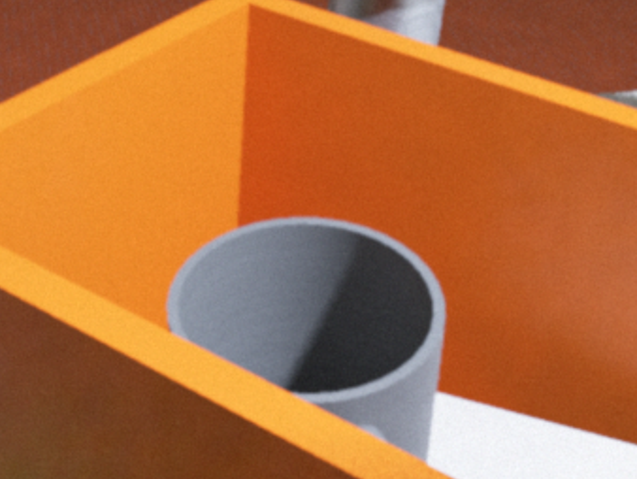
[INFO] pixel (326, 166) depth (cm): 46.1
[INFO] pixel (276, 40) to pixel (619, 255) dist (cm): 14.8
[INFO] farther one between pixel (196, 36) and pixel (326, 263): pixel (196, 36)
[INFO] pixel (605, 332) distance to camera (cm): 42.5
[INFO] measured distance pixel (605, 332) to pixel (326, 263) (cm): 12.2
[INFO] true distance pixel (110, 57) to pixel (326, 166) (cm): 10.3
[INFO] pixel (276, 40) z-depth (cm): 44.7
